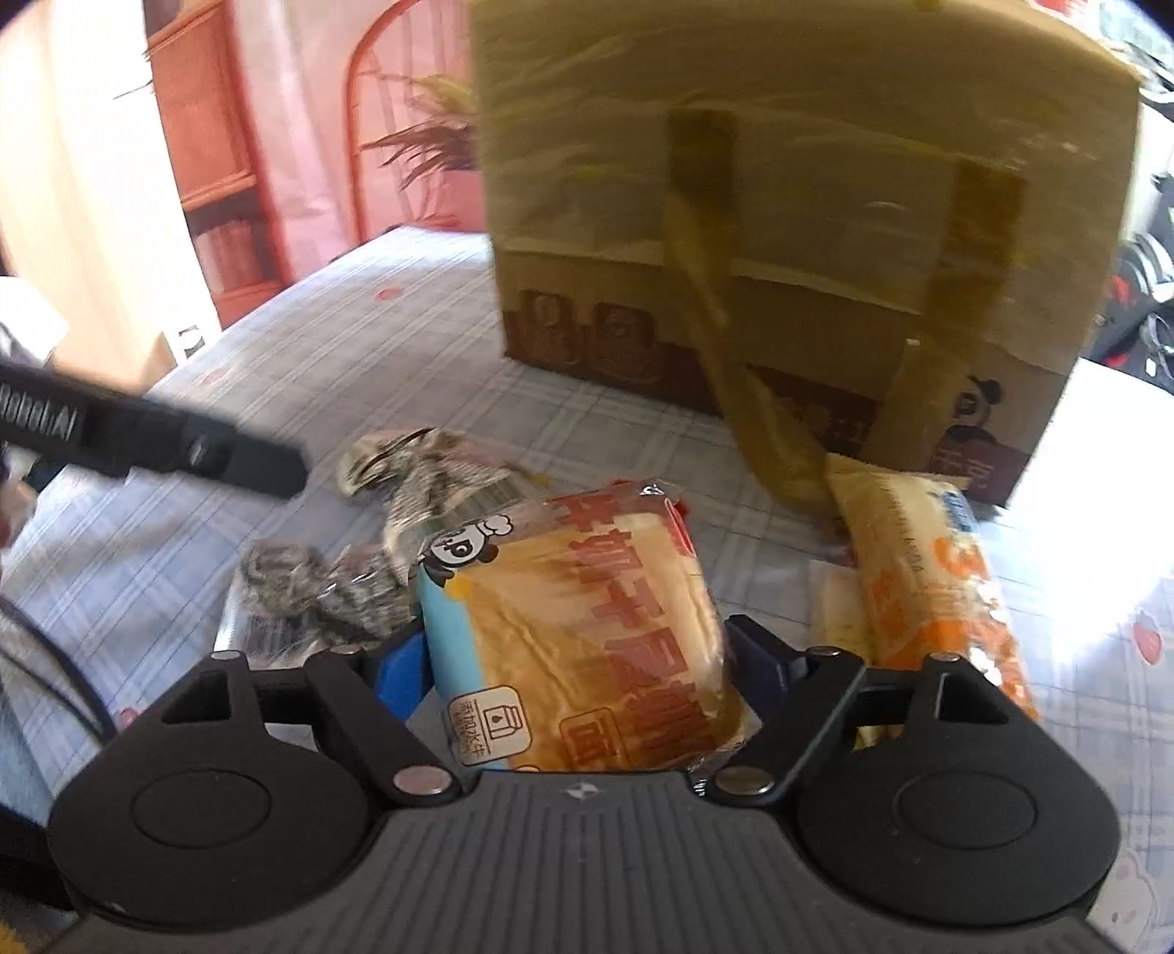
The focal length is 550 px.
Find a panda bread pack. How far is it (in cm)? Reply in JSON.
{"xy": [577, 647], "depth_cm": 11.6}
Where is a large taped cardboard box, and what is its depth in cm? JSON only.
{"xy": [858, 107], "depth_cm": 13.8}
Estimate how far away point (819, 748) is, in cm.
6.3
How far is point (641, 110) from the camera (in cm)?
18.0
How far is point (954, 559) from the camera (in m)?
0.137
